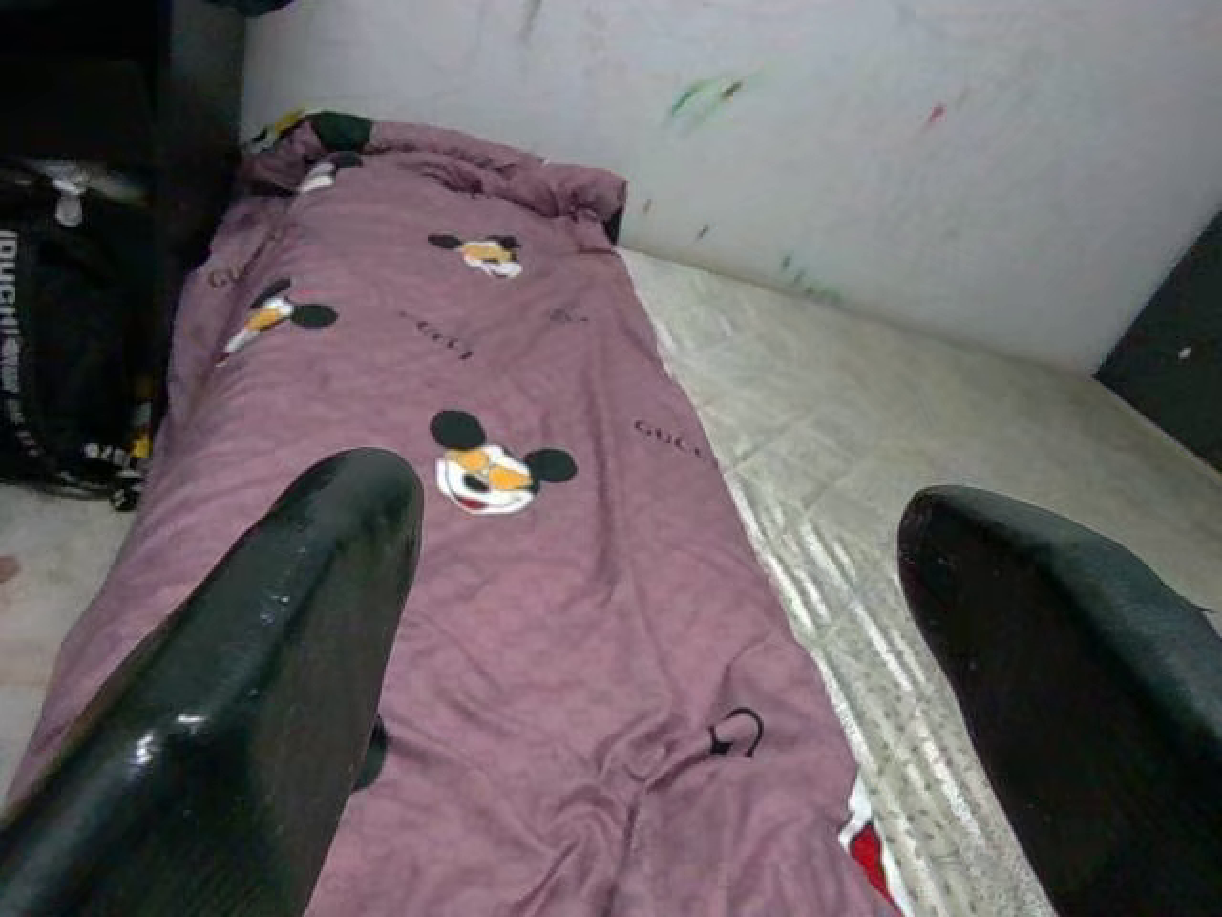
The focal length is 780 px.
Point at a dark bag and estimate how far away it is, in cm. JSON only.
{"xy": [69, 310], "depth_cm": 96.6}
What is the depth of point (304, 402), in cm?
68.7
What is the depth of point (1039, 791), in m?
0.07
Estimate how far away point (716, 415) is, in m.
0.99
